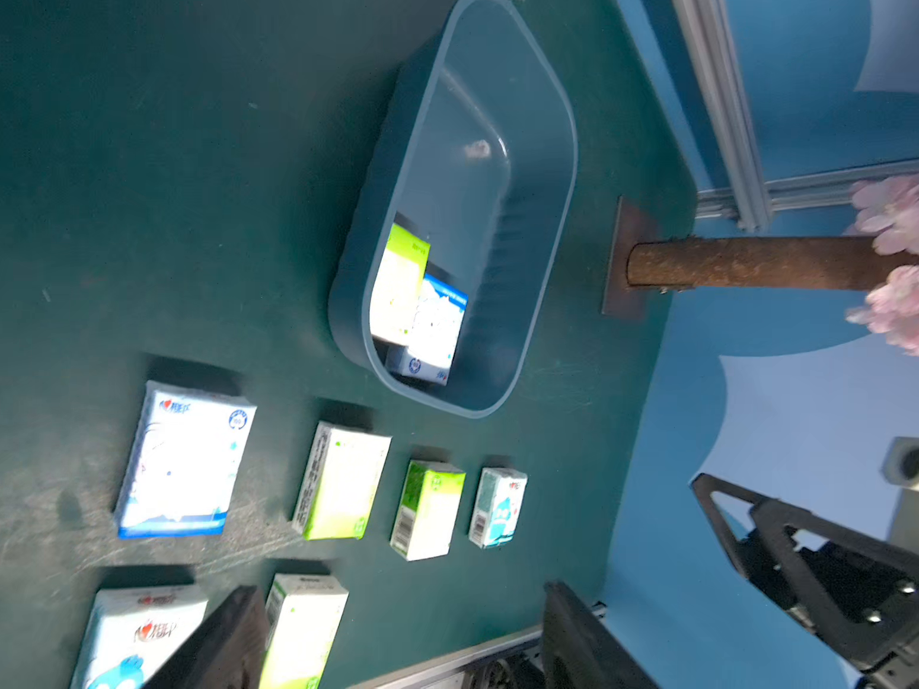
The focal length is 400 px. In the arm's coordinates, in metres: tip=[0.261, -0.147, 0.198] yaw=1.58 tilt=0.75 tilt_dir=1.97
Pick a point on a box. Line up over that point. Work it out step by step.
Box: pixel (350, 453)
Going straight down, the gripper lands at: (210, 412)
Error right in the image ≈ 0.086 m
Error up in the image ≈ -0.047 m
Image right, in the arm's axes = (cos(yaw), sin(yaw)) = (cos(1.58), sin(1.58)) = (-0.009, 1.000)
Image up, in the arm's axes = (-sin(yaw), cos(yaw)) = (-1.000, -0.009)
Move = error right × image right + error up × image up = 0.086 × (-0.009, 1.000) + (-0.047) × (-1.000, -0.009) = (0.046, 0.086) m
Target = tip + move = (0.261, -0.147) + (0.046, 0.086) = (0.307, -0.061) m
Distance to move = √(0.046² + 0.086²) = 0.098 m
Lined up before the move (within 0.02 m)? 0.098 ≥ 0.02, so no
